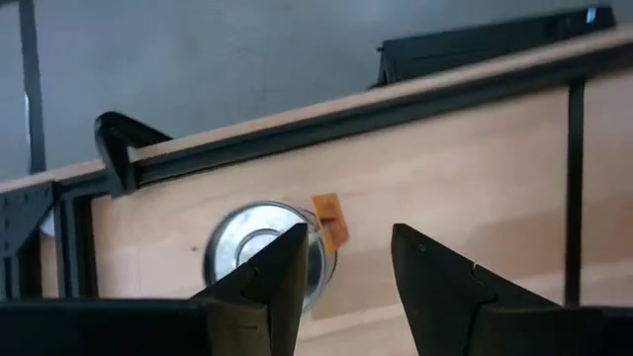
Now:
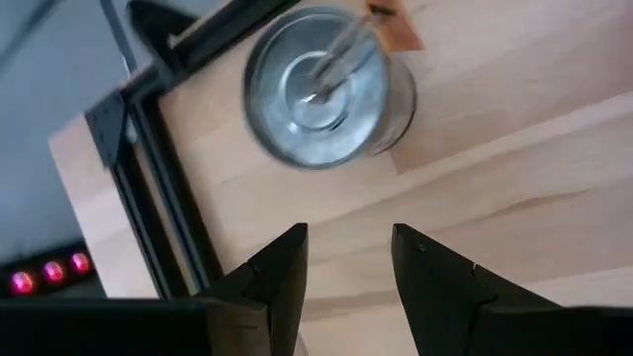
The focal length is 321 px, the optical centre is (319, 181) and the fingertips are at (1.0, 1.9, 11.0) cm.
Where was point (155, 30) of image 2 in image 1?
[115, 140]
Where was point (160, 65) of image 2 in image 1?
[111, 173]
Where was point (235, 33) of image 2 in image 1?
[201, 167]
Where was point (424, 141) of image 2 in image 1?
[338, 295]
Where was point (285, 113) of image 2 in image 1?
[231, 256]
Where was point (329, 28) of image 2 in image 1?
[288, 217]
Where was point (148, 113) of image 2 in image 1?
[77, 212]
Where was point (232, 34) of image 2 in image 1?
[198, 167]
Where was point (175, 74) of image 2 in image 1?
[124, 184]
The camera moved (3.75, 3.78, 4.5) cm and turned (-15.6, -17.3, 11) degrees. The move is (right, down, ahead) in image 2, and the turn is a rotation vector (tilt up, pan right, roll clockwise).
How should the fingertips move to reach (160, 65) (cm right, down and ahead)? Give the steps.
Same point in image 1: (111, 173)
Lens distortion: small
Without the rotation = (111, 173) rotated by (15.6, 17.3, -11) degrees = (220, 118)
Shift in x = 220 - 160 = 60 px
Pixels from centre = 220 - 319 = -99 px
Depth = (focal length × move right - pixels from centre × move ahead) / shift = (321 × 3.75 - (-99) × 4.5) / 60 = (1203.75 - (-445.5)) / 60 = 1649.25 / 60 = 27.5 cm
Right of the camera = (x - centre x) × depth / focal length = (160 - 319) × 27.5 / 321 = -13.6 cm
Down from the camera = (y - centre y) × depth / focal length = (65 - 181) × 27.5 / 321 = -9.9 cm
From the fingertips = (right, down, depth) - fingertips = (-13.6, -9.9, 27.5) - (1.0, 1.9, 11.0) = (-14.6, -11.8, 16.5) cm
Between the fingers? no
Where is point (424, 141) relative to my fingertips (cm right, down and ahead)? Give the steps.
Same point in image 1: (338, 295)
Lens distortion: small
Without the rotation = (338, 295) rotated by (15.6, 17.3, -11) degrees = (450, 193)
Shift in y = 193 - 141 = 52 px
Pixels from centre = 193 - 181 = 12 px
Depth = (focal length × move down - pixels from centre × move ahead) / shift = (321 × 3.78 - 12 × 4.5) / 52 = (1213.38 - 54) / 52 = 1159.38 / 52 = 22.3 cm
Right of the camera = (x - centre x) × depth / focal length = (424 - 319) × 22.3 / 321 = 7.3 cm
Down from the camera = (y - centre y) × depth / focal length = (141 - 181) × 22.3 / 321 = -2.8 cm
From the fingertips = (right, down, depth) - fingertips = (7.3, -2.8, 22.3) - (1.0, 1.9, 11.0) = (6.3, -4.7, 11.3) cm
Between the fingers? no
